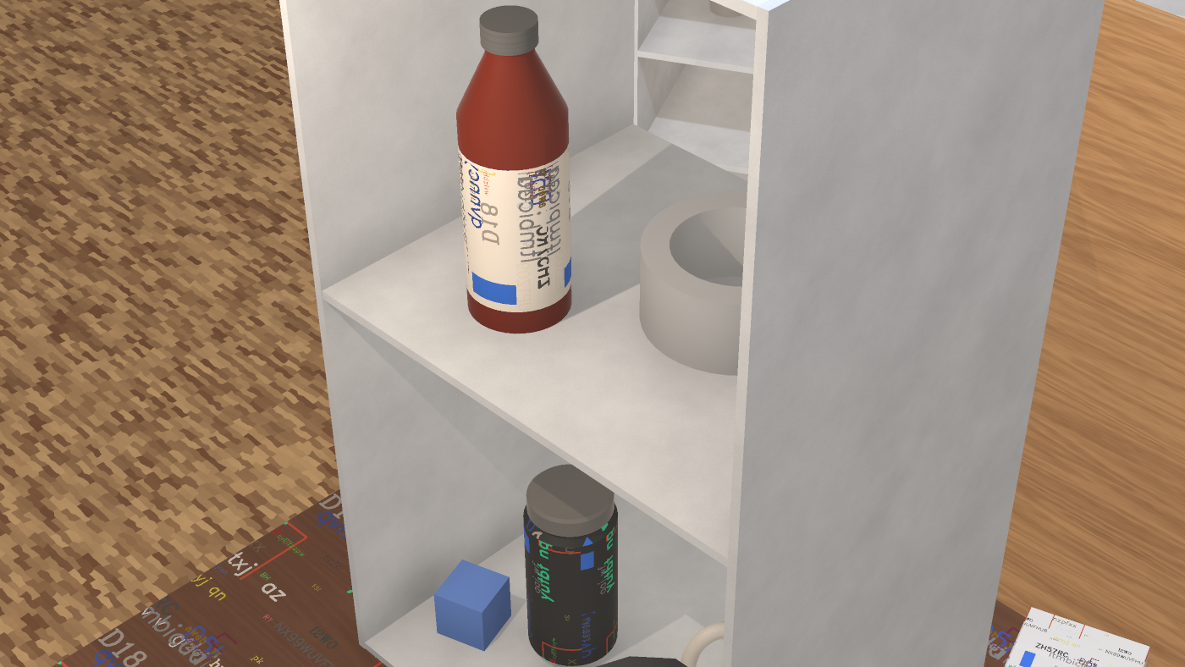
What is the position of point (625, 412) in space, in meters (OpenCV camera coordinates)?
(0.017, 0.042, 0.961)

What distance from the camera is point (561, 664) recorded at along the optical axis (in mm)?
1203

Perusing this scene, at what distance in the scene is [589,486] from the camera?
115.2 centimetres

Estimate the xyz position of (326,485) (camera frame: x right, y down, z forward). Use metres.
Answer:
(-0.345, 0.197, 2.361)

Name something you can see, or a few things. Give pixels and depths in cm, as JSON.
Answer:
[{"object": "jar", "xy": [570, 566], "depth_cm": 114.7}]

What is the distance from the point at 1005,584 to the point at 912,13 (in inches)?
38.80

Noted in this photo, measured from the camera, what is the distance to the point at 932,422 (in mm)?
961

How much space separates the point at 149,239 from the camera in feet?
9.219

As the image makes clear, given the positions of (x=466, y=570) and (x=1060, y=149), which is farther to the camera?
(x=466, y=570)

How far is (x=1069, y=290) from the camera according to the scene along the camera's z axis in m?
1.444

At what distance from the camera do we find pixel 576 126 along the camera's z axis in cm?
115.3

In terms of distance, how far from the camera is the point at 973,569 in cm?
109.6

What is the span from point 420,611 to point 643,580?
15.7 centimetres

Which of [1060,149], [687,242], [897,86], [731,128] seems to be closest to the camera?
[897,86]

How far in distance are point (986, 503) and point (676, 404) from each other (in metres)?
0.219

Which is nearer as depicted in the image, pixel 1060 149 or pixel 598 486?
pixel 1060 149

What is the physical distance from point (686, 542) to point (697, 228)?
0.343 meters

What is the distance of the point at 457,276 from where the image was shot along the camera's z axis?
3.478 feet
